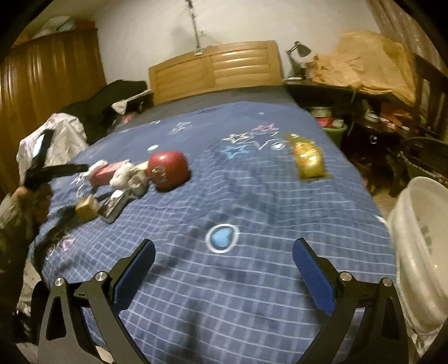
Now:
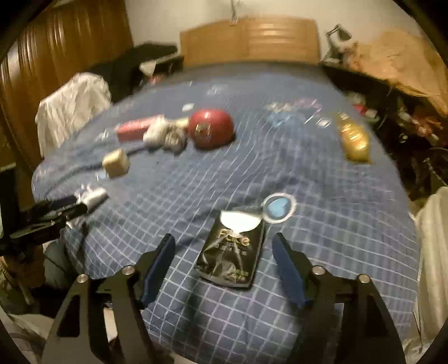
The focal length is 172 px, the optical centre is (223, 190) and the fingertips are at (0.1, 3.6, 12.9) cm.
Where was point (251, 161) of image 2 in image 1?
[203, 196]
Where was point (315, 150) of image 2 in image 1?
[267, 175]
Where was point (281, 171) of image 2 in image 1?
[226, 203]
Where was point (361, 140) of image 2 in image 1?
[311, 157]
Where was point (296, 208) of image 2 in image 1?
[239, 238]
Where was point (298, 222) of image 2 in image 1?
[240, 251]
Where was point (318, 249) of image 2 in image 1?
[262, 275]
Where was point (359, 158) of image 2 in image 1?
[313, 175]
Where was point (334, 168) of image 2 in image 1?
[285, 191]
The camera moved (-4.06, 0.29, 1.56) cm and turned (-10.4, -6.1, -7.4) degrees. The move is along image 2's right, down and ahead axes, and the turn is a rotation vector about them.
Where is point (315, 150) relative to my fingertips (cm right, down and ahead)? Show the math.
Match in image 1: (267, 175)
Lens distortion: too large to triangulate
Depth by eye ~ 22.5 cm
Right of the camera ~ 13.8 cm
Down from the camera ~ -5.9 cm
Offset = (right, down, depth) - fingertips = (13.8, -5.9, 22.5) - (0.1, 3.6, 12.9) = (13.7, -9.5, 9.6) cm
Between the fingers? no
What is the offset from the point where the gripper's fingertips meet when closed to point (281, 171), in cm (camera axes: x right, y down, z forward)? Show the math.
Match in image 1: (226, 203)
Lens distortion: too large to triangulate
Depth by eye ~ 19.8 cm
Right of the camera ~ 6.9 cm
Down from the camera ~ -2.3 cm
Offset = (right, down, depth) - fingertips = (6.9, -2.3, 19.8) - (0.1, 3.6, 12.9) = (6.8, -5.9, 6.9) cm
Between the fingers? no
